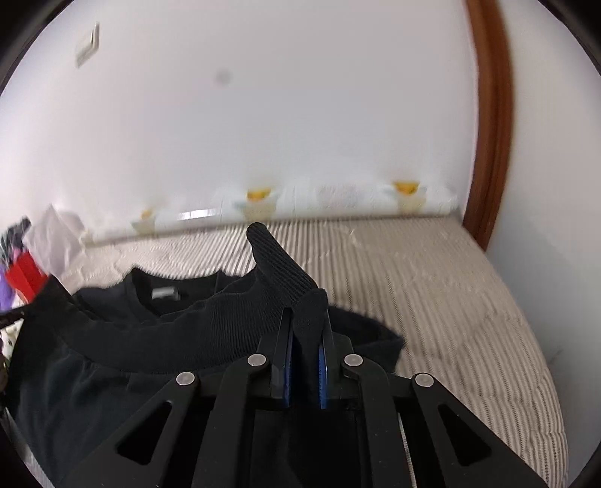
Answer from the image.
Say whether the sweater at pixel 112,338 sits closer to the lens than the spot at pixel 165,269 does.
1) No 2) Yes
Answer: 2)
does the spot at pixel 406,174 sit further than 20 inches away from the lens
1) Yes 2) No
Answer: 2)
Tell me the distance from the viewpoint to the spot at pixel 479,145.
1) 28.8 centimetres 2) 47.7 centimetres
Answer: 1)
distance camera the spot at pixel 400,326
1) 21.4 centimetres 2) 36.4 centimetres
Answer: 1)
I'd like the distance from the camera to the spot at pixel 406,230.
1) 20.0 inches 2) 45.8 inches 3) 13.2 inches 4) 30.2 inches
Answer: 3)
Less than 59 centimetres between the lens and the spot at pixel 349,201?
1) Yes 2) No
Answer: 1)
